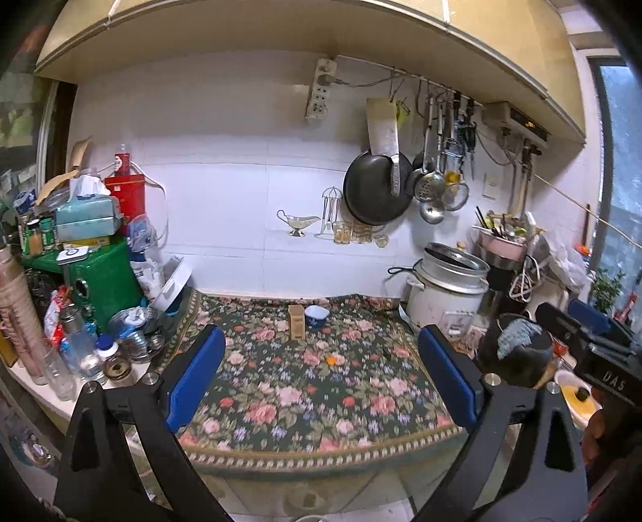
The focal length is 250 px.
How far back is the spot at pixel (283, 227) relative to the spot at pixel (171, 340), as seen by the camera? 7.6 inches
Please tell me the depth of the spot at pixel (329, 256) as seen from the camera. 30.6 inches
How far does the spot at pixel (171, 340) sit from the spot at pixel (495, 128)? 50.5 inches
